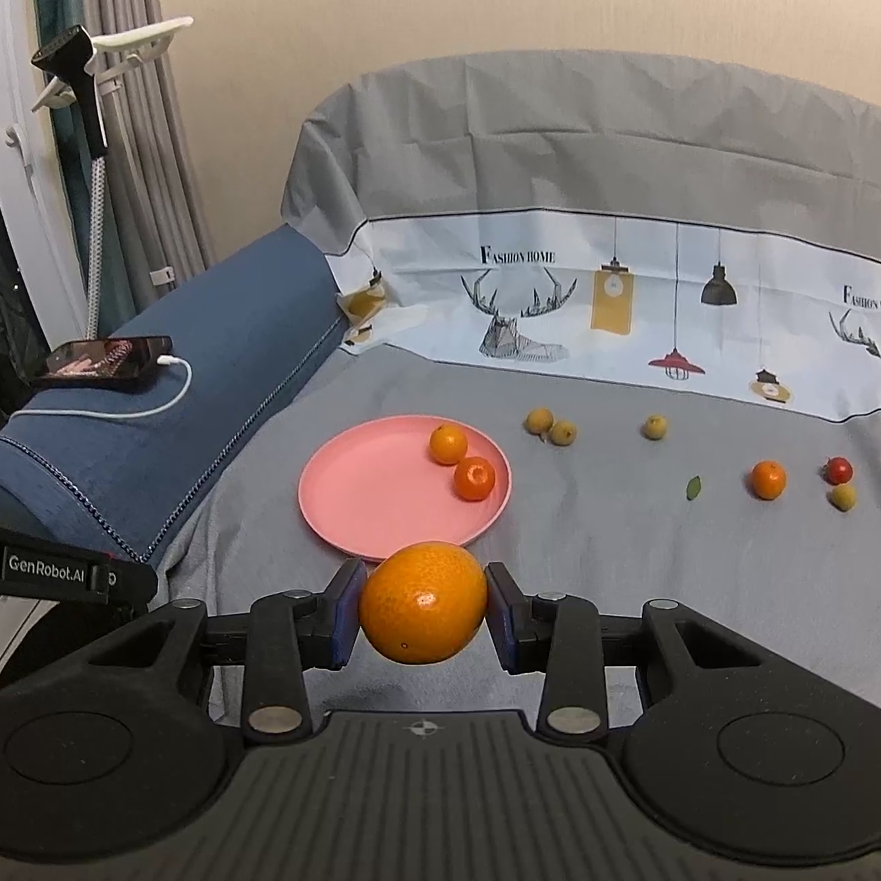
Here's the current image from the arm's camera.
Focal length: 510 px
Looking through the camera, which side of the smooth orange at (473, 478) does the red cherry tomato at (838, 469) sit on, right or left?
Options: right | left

right

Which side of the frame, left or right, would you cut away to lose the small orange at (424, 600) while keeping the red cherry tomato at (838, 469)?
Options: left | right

left

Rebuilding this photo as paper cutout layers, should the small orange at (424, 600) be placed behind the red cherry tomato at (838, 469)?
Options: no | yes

no

